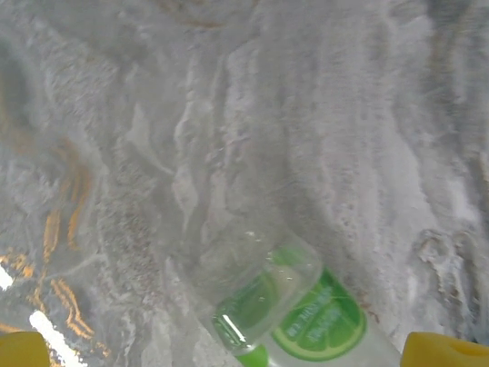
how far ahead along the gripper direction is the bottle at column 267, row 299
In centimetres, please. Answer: 5.1
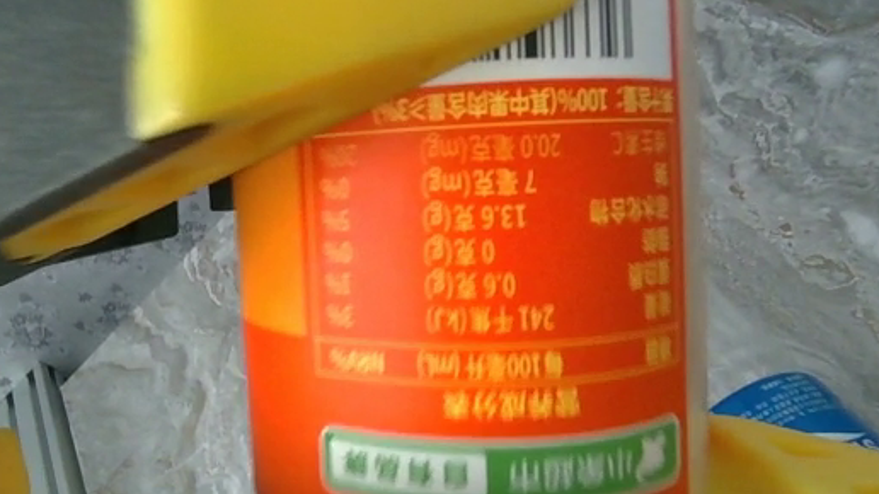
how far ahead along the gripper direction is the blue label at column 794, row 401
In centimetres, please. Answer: 11.2
